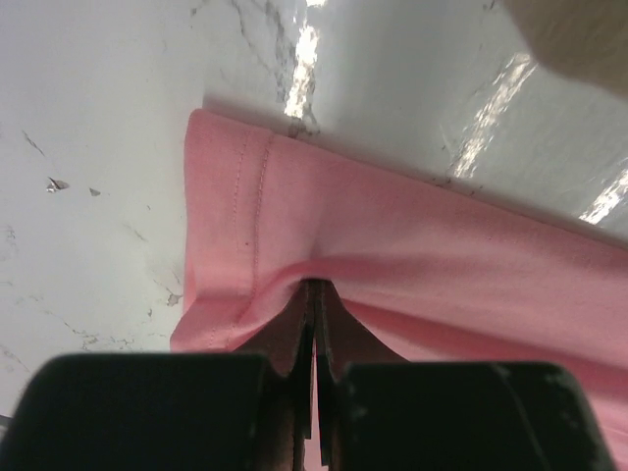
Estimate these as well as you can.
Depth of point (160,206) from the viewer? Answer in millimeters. around 140 millimeters
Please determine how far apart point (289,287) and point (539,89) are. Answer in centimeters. around 9.6 centimeters
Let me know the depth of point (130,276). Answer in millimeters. around 172 millimeters
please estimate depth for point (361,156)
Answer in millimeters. around 112 millimeters
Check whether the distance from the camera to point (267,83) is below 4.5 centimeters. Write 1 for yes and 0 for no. 0
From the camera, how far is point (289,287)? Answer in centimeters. around 14.0 centimeters
